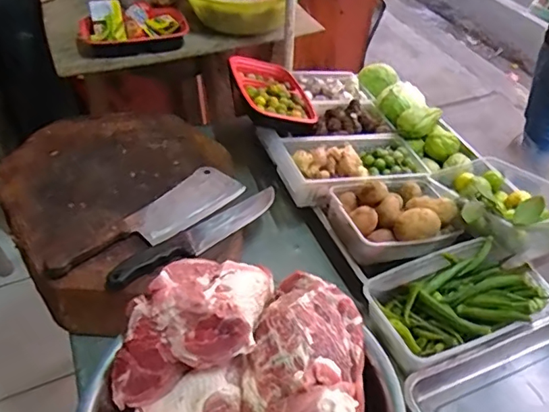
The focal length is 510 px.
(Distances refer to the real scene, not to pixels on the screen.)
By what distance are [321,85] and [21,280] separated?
1.111 meters

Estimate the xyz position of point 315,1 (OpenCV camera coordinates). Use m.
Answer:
(0.130, -0.651, 1.637)

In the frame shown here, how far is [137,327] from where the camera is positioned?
61.1cm

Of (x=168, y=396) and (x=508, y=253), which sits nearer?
(x=168, y=396)

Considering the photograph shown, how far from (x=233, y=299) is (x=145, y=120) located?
534 mm

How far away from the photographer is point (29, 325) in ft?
5.239

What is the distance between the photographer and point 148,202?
0.866 m

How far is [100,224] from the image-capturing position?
830mm

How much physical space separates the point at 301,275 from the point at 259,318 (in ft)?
0.260

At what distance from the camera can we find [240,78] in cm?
103.1

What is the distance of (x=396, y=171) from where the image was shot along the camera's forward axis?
3.192ft

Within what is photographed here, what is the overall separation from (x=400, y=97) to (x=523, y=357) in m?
0.573

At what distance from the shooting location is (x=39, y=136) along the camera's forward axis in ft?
3.142

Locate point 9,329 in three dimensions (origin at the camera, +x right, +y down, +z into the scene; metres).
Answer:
(-0.793, 0.371, 1.591)

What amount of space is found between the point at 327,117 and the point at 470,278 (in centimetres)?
43.4

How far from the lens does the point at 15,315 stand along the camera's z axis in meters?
1.595

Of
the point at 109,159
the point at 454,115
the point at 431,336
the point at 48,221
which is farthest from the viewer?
the point at 454,115

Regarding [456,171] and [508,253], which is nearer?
[508,253]

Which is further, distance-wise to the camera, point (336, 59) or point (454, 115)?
point (454, 115)

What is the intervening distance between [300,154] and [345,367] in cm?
42.3

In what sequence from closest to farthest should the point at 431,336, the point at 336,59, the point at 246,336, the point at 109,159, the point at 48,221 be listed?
the point at 246,336
the point at 431,336
the point at 48,221
the point at 109,159
the point at 336,59

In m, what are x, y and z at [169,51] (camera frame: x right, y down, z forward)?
(-0.224, -0.329, 1.112)

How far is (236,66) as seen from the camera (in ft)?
3.404
